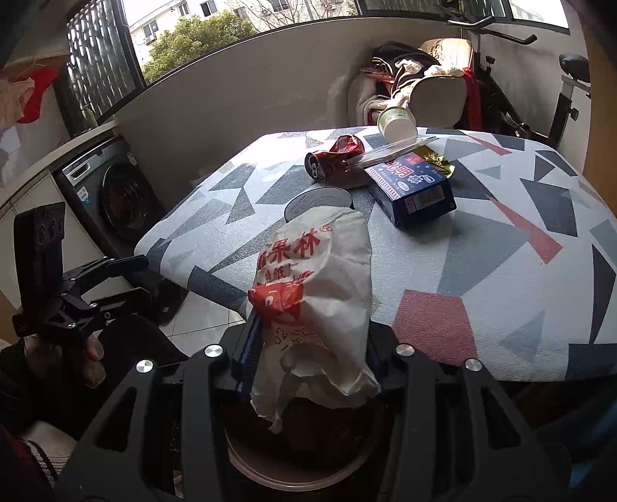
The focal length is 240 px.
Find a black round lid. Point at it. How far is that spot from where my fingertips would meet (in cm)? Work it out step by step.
Where the fingertips would meet: pixel (310, 313), depth: about 12.9 cm
Black round lid: pixel (326, 195), depth: about 32.0 cm
Ahead = object depth - fingertip depth = 32.0 - 12.9 = 19.1 cm
Right of the fingertips: about 2.3 cm
Down from the fingertips: about -10.7 cm
Total distance = sqrt(ahead^2 + right^2 + down^2) = sqrt(19.1^2 + 2.3^2 + (-10.7)^2) = 22.0 cm
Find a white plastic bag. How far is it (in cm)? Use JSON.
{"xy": [311, 295], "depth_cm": 8.7}
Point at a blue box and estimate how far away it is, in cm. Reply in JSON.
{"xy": [412, 192], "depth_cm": 23.8}
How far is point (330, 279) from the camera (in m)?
0.09
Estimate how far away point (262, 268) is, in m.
0.12
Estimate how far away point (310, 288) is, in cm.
8.8
